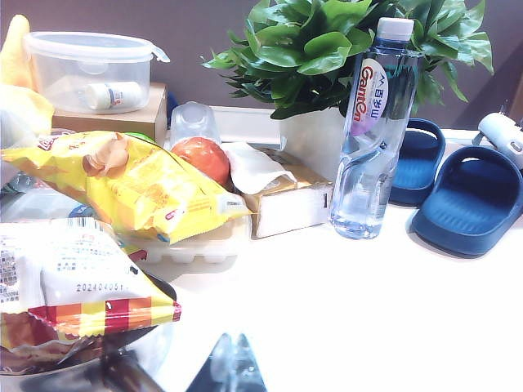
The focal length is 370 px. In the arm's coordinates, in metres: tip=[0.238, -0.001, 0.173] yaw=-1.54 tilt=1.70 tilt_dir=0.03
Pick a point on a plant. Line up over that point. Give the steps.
Plant: at (292, 60)
Going straight down, the gripper lands: below the image
Error right in the image ≈ 0.028 m
Error up in the image ≈ 0.321 m
Image right, in the arm's axes = (cos(yaw), sin(yaw)) = (cos(-1.54), sin(-1.54)) = (0.031, -1.000)
Image up, in the arm's axes = (-sin(yaw), cos(yaw)) = (1.000, 0.031)
Move = error right × image right + error up × image up = 0.028 × (0.031, -1.000) + 0.321 × (1.000, 0.031) = (0.322, -0.018) m
Goal = tip + move = (0.238, -0.001) + (0.322, -0.018) = (0.560, -0.019) m
Distance to move = √(0.322² + (-0.018)²) = 0.323 m
Lined up before moving (within 0.02 m)? 0.323 ≥ 0.02, so no
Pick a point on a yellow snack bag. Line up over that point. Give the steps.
Yellow snack bag: at (142, 189)
Going straight down, the gripper lands: below the image
Error right in the image ≈ -0.099 m
Error up in the image ≈ 0.211 m
Image right, in the arm's axes = (cos(yaw), sin(yaw)) = (cos(-1.54), sin(-1.54)) = (0.031, -1.000)
Image up, in the arm's axes = (-sin(yaw), cos(yaw)) = (1.000, 0.031)
Move = error right × image right + error up × image up = -0.099 × (0.031, -1.000) + 0.211 × (1.000, 0.031) = (0.208, 0.106) m
Goal = tip + move = (0.238, -0.001) + (0.208, 0.106) = (0.446, 0.105) m
Distance to move = √(0.208² + 0.106²) = 0.233 m
Lined up before moving (within 0.02 m)? 0.233 ≥ 0.02, so no
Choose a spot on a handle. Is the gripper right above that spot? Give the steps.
Handle: at (124, 376)
Going straight down, the gripper lands: below the image
Error right in the image ≈ -0.068 m
Error up in the image ≈ 0.068 m
Image right, in the arm's axes = (cos(yaw), sin(yaw)) = (cos(-1.54), sin(-1.54)) = (0.031, -1.000)
Image up, in the arm's axes = (-sin(yaw), cos(yaw)) = (1.000, 0.031)
Move = error right × image right + error up × image up = -0.068 × (0.031, -1.000) + 0.068 × (1.000, 0.031) = (0.066, 0.070) m
Goal = tip + move = (0.238, -0.001) + (0.066, 0.070) = (0.304, 0.069) m
Distance to move = √(0.066² + 0.070²) = 0.096 m
Lined up (within 0.02 m)? 0.096 ≥ 0.02, so no
